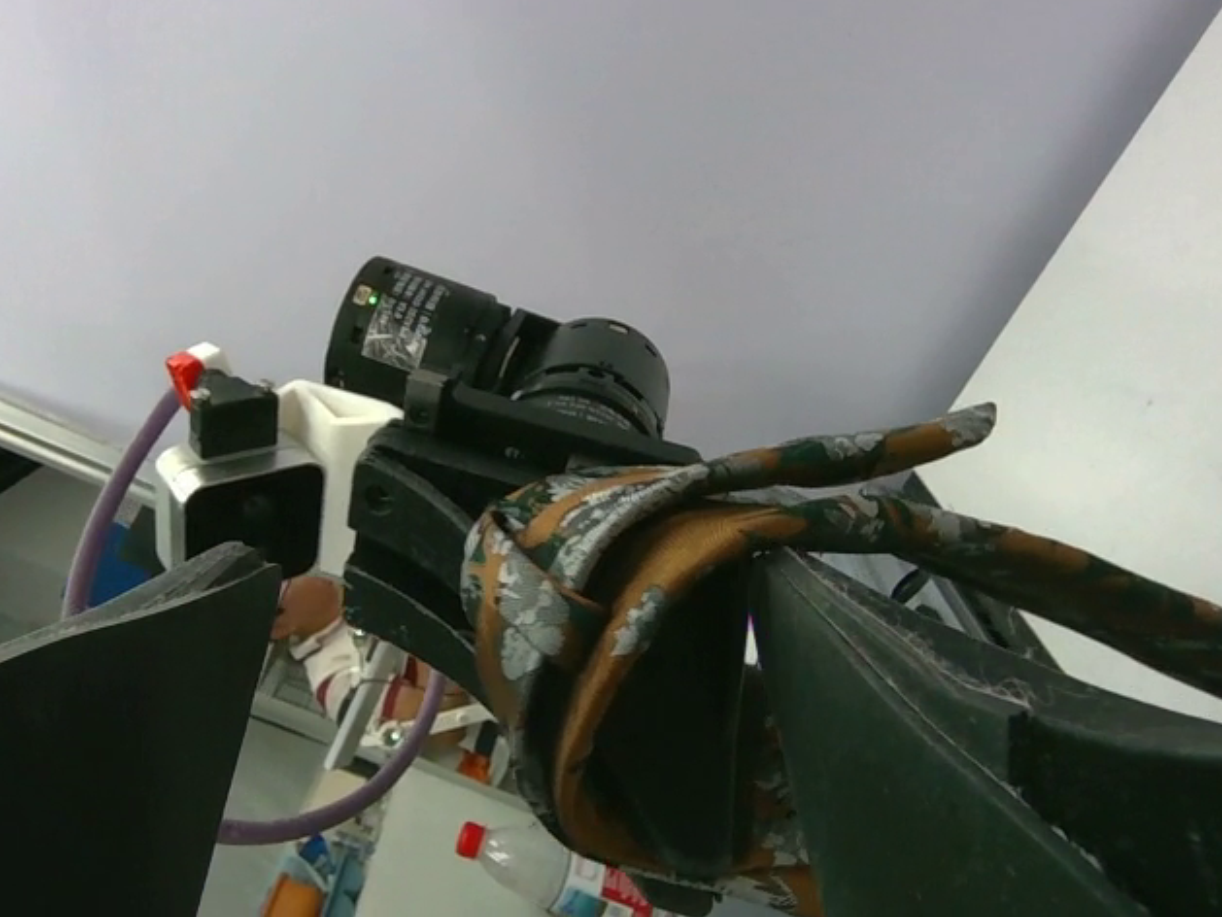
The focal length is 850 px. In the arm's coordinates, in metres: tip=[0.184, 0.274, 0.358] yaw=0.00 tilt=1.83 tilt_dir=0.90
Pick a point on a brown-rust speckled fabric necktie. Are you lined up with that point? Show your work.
Brown-rust speckled fabric necktie: at (649, 525)
Going straight down, the gripper lands at: (564, 577)
Offset right in the image ≈ 0.013 m
Offset up in the image ≈ 0.006 m
Image right, in the arm's axes = (cos(yaw), sin(yaw)) = (cos(0.00), sin(0.00)) = (1.000, 0.000)
Image up, in the arm's axes = (-sin(yaw), cos(yaw)) = (0.000, 1.000)
Move = offset right × image right + offset up × image up = 0.013 × (1.000, 0.000) + 0.006 × (0.000, 1.000) = (0.013, 0.006) m
Target = tip + move = (0.184, 0.274) + (0.013, 0.006) = (0.197, 0.280) m
Distance to move = √(0.013² + 0.006²) = 0.014 m
Lined up (within 0.02 m)? 0.014 < 0.02, so yes
